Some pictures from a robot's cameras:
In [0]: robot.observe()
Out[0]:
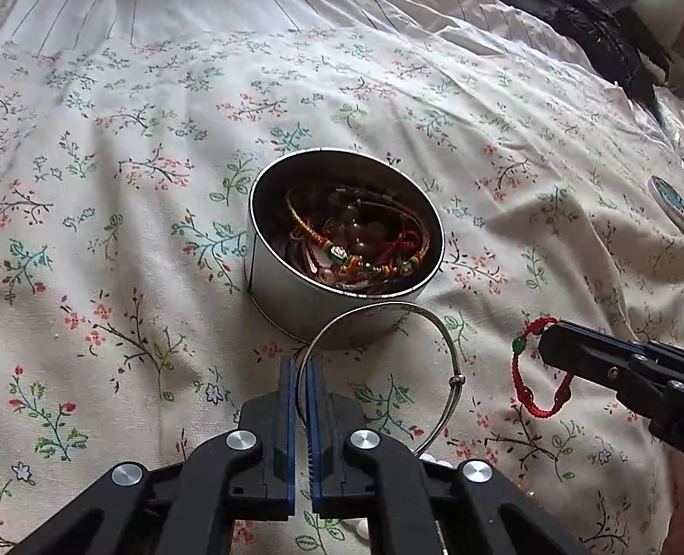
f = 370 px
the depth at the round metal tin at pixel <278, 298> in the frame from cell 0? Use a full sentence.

The z-distance from the camera to the round metal tin at pixel <278, 298> in the frame from cell 0 is 0.165 meters.

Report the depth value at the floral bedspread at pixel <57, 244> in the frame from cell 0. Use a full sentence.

The camera sees the floral bedspread at pixel <57, 244> in the frame from cell 0 at a depth of 0.172 meters.

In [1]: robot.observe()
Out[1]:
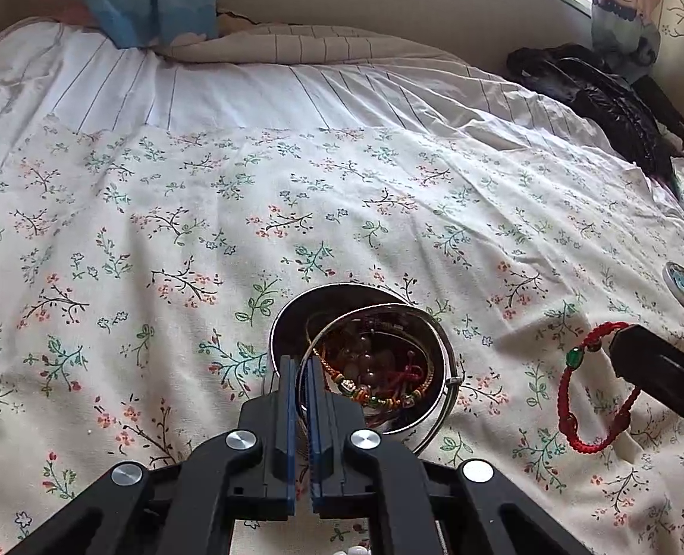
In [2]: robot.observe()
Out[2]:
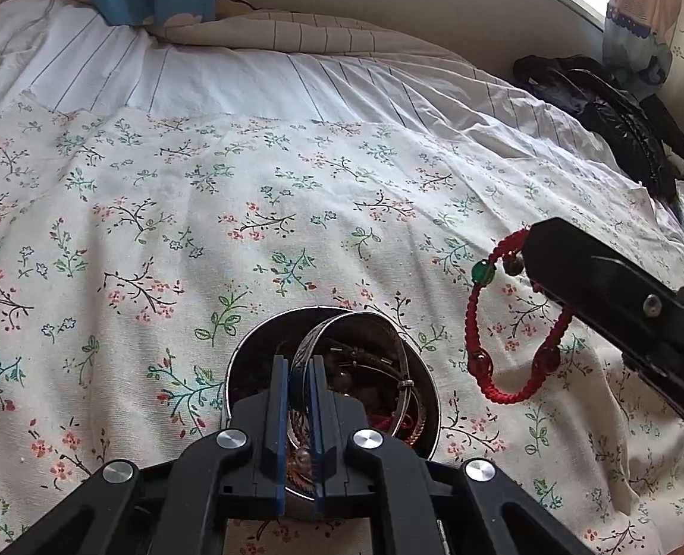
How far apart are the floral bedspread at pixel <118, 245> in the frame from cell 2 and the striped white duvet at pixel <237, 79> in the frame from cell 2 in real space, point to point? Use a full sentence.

The real-world distance between the floral bedspread at pixel <118, 245> in the frame from cell 2 and the striped white duvet at pixel <237, 79> in the frame from cell 2 is approximately 0.422 meters.

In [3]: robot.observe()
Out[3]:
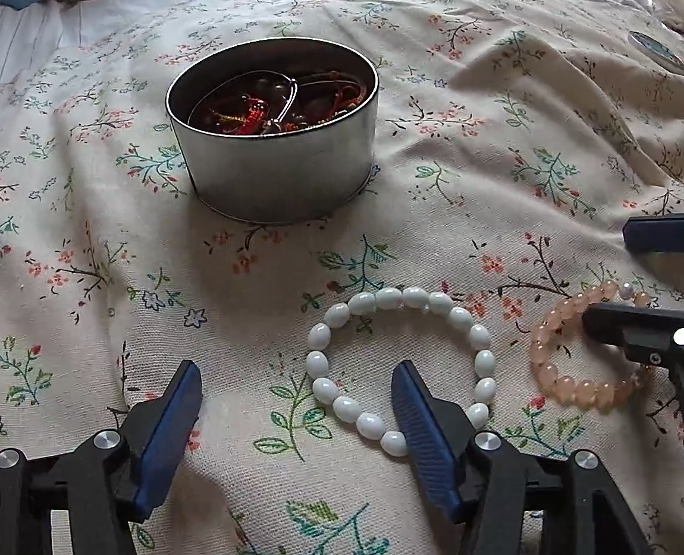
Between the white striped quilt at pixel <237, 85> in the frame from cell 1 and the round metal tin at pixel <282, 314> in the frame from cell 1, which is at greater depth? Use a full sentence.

Given the white striped quilt at pixel <237, 85> in the frame from cell 1 and the round metal tin at pixel <282, 314> in the frame from cell 1, the farther one from the lens is the white striped quilt.

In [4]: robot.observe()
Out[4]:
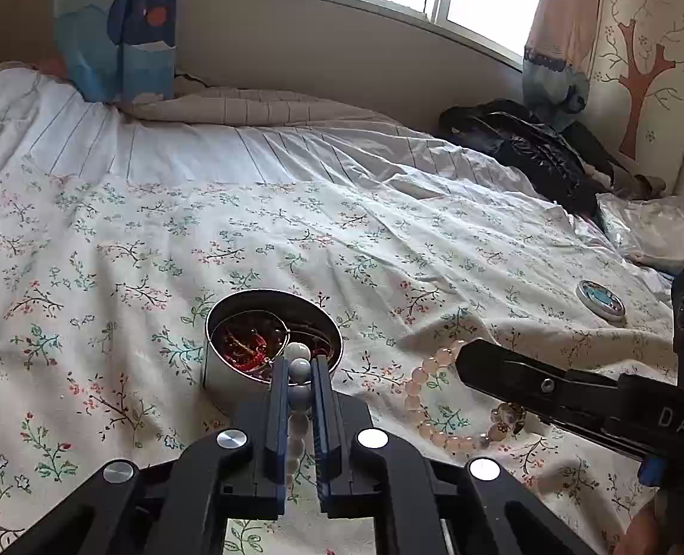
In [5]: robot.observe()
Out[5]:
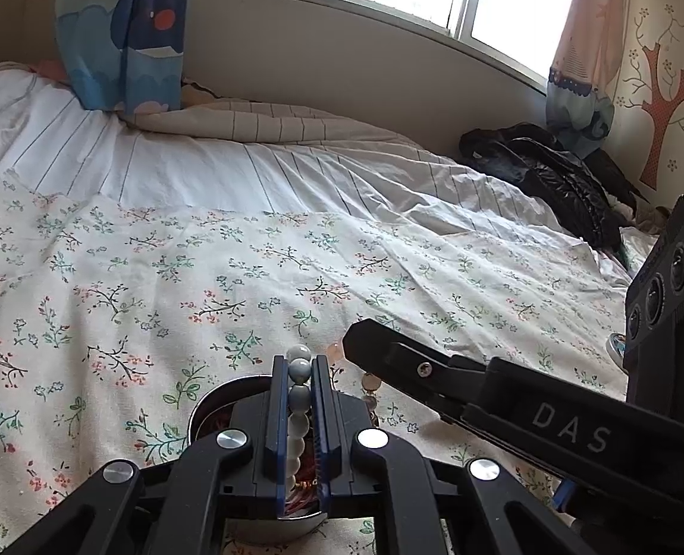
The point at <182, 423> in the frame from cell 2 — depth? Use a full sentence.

The distance from the camera to the point at <182, 423> in the frame from cell 2 is 0.157 meters.

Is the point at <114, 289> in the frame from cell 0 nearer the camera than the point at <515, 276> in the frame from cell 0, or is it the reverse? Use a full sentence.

Checking the point at <114, 289> in the frame from cell 0 against the point at <515, 276> in the frame from cell 0, the one with less depth is the point at <114, 289> in the frame from cell 0.

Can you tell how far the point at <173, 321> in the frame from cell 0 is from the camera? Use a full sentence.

The camera is separated from the point at <173, 321> in the frame from cell 0 by 0.156 meters.

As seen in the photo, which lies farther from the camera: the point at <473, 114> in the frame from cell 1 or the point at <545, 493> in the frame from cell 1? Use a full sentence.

Measured from the camera, the farther of the point at <473, 114> in the frame from cell 1 and the point at <545, 493> in the frame from cell 1 is the point at <473, 114> in the frame from cell 1.

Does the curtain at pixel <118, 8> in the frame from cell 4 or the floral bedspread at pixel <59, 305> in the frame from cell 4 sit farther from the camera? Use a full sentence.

Of the curtain at pixel <118, 8> in the frame from cell 4 and the floral bedspread at pixel <59, 305> in the frame from cell 4, the more distant from the viewpoint is the curtain.

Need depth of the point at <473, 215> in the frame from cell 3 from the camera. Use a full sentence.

The distance between the lens and the point at <473, 215> in the frame from cell 3 is 0.155 meters.

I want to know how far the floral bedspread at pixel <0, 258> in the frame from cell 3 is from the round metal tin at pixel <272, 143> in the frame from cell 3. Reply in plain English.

Straight-line distance, the floral bedspread at pixel <0, 258> in the frame from cell 3 to the round metal tin at pixel <272, 143> in the frame from cell 3: 0.166 meters.

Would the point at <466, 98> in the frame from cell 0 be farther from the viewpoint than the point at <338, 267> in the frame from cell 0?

Yes.

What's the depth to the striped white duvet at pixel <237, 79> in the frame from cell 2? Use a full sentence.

The photo places the striped white duvet at pixel <237, 79> in the frame from cell 2 at a depth of 0.517 meters.

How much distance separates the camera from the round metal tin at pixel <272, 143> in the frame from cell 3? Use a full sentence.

The round metal tin at pixel <272, 143> in the frame from cell 3 is at a depth of 0.124 meters.

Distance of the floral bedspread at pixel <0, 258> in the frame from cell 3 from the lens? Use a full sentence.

The camera sees the floral bedspread at pixel <0, 258> in the frame from cell 3 at a depth of 0.135 meters.

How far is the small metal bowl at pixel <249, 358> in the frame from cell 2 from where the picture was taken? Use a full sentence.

The small metal bowl at pixel <249, 358> in the frame from cell 2 sits 0.157 meters from the camera.

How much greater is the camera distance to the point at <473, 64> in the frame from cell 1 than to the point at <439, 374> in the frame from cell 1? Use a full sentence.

The range offset of the point at <473, 64> in the frame from cell 1 beyond the point at <439, 374> in the frame from cell 1 is 0.791 meters.

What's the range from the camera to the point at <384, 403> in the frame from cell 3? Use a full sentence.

The photo places the point at <384, 403> in the frame from cell 3 at a depth of 0.117 meters.

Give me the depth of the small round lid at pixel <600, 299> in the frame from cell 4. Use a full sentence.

Along the camera's viewing axis, the small round lid at pixel <600, 299> in the frame from cell 4 is 0.489 meters out.

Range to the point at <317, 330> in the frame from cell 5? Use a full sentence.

The point at <317, 330> in the frame from cell 5 has a depth from the camera of 0.326 meters.

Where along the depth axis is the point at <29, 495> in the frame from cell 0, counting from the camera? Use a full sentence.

The point at <29, 495> in the frame from cell 0 sits 0.094 meters from the camera.

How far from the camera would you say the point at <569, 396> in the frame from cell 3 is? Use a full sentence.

The camera sees the point at <569, 396> in the frame from cell 3 at a depth of 0.110 meters.

